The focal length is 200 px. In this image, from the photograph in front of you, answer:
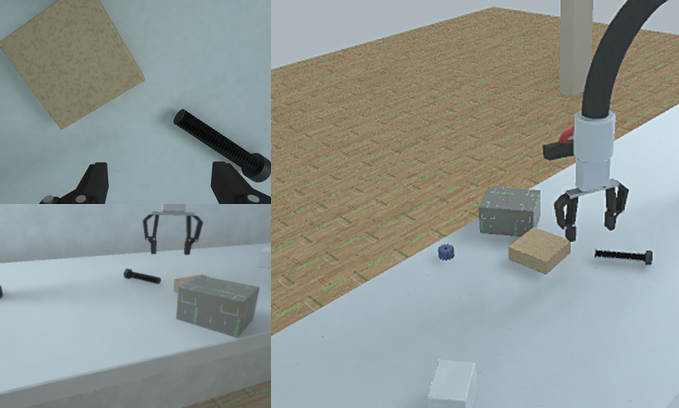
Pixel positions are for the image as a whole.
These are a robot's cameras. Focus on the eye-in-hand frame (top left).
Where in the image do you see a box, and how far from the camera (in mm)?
(72, 59), 150 mm

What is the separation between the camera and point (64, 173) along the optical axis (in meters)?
0.21

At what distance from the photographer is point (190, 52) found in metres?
0.17

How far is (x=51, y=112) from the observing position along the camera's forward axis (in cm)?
16.1

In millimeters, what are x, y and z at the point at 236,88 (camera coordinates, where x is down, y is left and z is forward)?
(-12, -91, 183)

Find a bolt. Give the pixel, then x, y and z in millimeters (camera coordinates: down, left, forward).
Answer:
[225, 147], at (39, -79, 176)

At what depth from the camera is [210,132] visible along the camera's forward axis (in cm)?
17.6

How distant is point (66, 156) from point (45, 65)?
0.10 m

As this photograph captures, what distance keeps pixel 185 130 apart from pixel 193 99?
0.03m

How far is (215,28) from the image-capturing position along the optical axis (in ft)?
0.56

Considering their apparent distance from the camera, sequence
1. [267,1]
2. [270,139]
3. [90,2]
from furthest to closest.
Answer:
[270,139] > [267,1] > [90,2]

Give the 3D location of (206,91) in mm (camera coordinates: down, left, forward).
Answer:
(-9, -65, 184)

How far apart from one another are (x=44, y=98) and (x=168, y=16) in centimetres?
12.0

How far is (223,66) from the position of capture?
17.8 centimetres

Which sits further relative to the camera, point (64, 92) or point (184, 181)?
point (184, 181)

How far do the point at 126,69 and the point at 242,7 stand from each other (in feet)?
0.36

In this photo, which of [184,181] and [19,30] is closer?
[19,30]

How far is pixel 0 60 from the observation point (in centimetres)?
17.9

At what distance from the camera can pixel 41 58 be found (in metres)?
0.15
